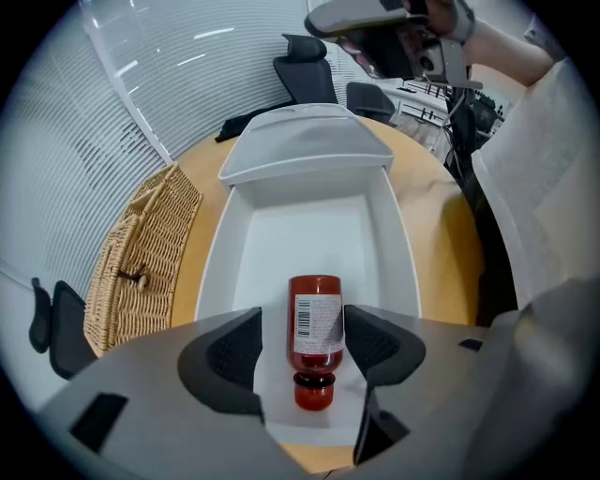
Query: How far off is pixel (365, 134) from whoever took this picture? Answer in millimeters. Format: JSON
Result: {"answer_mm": 148}
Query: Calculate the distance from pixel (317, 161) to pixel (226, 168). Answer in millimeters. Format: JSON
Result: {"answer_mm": 104}
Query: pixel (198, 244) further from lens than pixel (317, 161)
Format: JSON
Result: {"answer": true}
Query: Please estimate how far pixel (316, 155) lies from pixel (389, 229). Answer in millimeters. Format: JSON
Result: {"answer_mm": 101}
